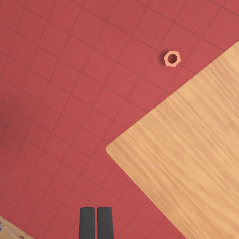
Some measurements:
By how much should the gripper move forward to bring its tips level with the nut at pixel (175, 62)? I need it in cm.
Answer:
21.3 centimetres
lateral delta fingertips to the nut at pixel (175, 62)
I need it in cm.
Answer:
Right by 10.6 centimetres
